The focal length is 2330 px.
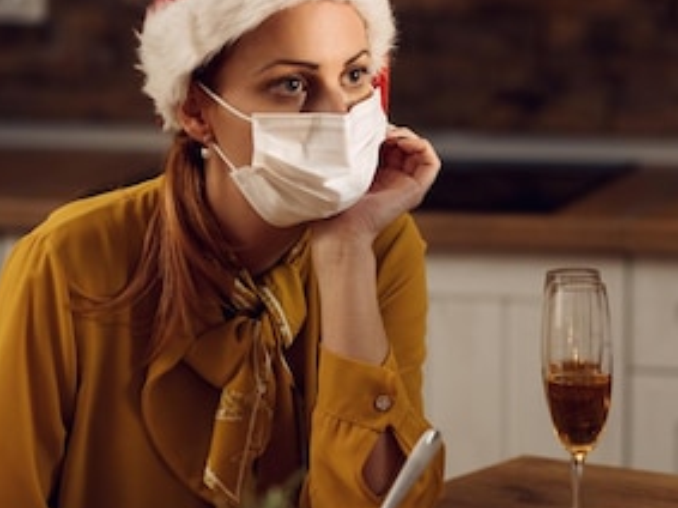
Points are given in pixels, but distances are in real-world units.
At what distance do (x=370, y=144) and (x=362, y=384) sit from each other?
0.80ft

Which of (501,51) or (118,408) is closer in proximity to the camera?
(118,408)

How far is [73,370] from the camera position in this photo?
2.13 m

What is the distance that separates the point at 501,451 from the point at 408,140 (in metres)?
1.21

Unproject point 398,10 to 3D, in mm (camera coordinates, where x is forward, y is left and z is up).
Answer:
(4028, -103, 418)

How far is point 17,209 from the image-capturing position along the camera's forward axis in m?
3.56

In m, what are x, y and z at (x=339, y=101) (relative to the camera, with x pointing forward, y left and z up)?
(2.21, 0.00, 0.14)

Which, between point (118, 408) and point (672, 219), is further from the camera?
point (672, 219)

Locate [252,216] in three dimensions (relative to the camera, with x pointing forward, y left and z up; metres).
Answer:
(2.27, 0.08, 0.04)

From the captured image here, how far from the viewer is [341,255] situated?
222 cm

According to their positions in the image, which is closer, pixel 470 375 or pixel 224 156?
pixel 224 156

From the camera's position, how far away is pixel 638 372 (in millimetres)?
3358

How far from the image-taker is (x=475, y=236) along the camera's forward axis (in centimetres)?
337

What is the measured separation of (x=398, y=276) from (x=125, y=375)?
1.03 feet

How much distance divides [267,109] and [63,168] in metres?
1.77

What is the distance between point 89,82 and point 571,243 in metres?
1.20

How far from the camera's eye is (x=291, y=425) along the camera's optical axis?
7.38 feet

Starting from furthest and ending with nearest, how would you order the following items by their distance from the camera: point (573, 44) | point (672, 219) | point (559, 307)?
point (573, 44) → point (672, 219) → point (559, 307)

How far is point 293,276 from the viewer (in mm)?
2279

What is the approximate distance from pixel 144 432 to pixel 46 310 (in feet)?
0.49

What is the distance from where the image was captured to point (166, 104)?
2275 millimetres

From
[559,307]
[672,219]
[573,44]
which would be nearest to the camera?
[559,307]

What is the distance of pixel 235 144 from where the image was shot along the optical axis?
2.24 m
